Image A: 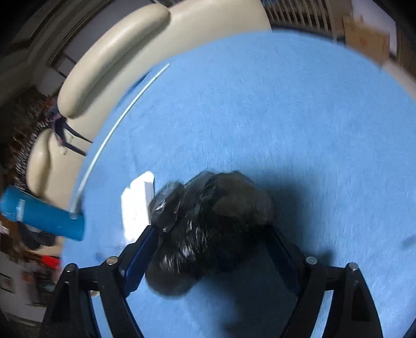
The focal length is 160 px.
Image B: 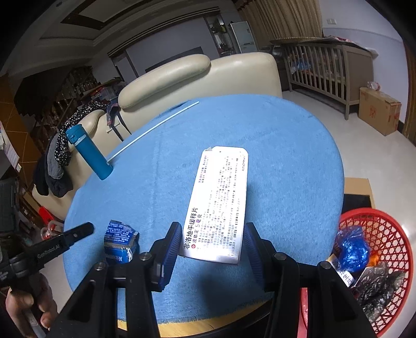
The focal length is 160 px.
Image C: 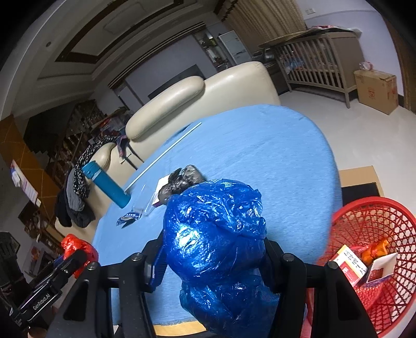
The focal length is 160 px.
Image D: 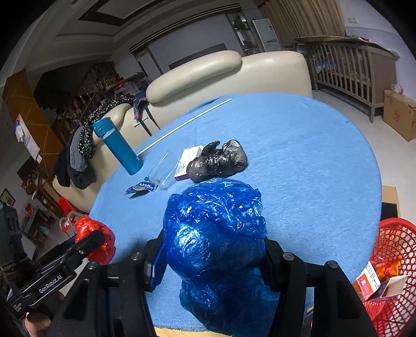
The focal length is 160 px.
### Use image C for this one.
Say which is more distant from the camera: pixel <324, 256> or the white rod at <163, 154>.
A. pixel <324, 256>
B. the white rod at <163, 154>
B.

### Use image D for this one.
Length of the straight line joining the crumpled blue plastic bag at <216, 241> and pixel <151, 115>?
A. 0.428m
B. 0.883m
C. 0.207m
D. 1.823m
B.

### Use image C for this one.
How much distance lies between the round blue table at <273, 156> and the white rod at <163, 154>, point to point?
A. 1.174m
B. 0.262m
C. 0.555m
C.

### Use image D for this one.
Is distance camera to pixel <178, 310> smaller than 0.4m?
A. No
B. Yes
B.

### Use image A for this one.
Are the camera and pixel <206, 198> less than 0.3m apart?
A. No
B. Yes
B.

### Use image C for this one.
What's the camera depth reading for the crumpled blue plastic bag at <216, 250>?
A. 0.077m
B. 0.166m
A.

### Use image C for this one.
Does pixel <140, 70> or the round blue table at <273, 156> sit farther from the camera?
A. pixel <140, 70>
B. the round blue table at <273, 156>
A.

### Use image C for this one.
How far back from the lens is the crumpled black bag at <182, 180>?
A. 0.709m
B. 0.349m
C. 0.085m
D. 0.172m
B.

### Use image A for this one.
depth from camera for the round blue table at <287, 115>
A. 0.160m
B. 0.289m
A.

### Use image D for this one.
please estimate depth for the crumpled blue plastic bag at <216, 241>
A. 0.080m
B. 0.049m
A.

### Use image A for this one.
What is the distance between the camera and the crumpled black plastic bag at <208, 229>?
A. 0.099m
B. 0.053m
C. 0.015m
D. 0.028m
A.

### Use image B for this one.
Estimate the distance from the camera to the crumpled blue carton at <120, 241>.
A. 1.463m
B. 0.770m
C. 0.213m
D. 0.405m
C.

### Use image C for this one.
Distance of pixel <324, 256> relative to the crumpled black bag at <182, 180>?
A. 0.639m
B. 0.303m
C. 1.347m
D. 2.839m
B.

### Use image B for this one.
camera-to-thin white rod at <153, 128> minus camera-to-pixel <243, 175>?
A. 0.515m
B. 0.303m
A.

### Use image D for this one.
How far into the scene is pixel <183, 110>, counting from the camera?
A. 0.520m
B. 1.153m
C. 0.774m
C.

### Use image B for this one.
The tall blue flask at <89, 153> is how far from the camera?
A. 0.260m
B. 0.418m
B.

